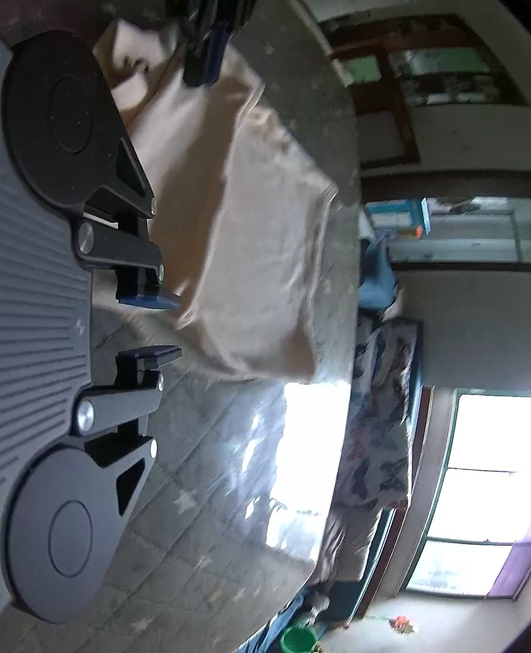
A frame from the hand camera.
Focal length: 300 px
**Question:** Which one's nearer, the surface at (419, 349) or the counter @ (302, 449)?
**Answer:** The counter @ (302, 449).

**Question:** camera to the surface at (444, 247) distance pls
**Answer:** 359.9 centimetres.

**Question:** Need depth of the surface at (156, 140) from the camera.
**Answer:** 16.5 centimetres.

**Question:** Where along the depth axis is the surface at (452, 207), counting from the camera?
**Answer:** 291.5 centimetres.

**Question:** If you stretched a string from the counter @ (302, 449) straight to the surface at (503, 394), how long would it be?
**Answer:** 254.1 centimetres.

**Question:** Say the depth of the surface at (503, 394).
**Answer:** 180.8 centimetres.

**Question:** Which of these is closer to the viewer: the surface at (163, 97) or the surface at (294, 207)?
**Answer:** The surface at (163, 97).

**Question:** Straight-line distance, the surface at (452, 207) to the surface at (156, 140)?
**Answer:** 401.4 centimetres.

